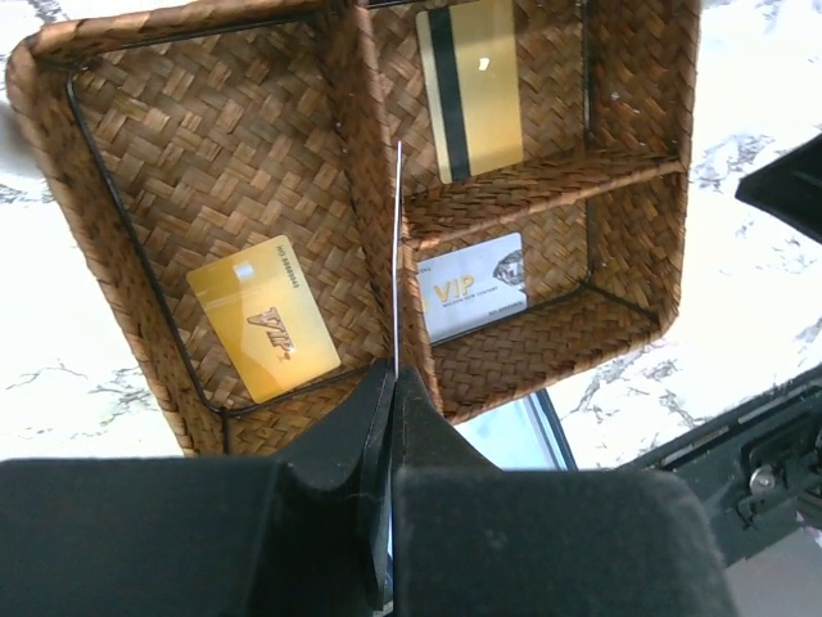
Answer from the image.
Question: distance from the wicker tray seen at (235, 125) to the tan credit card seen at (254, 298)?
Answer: 8.7 cm

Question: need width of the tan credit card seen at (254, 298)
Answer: 5.3 cm

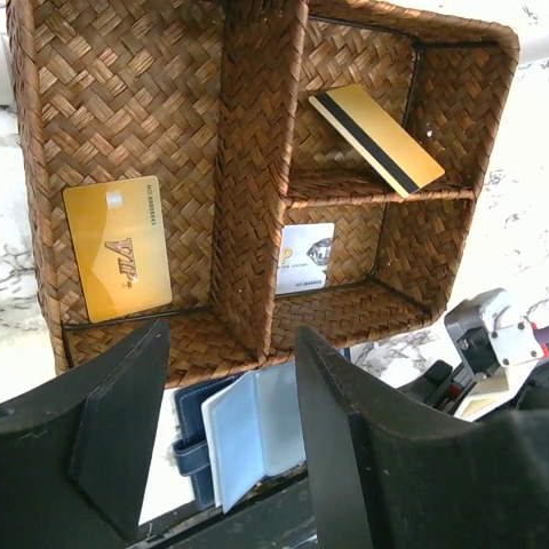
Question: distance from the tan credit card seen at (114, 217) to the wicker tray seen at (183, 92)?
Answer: 8.0 cm

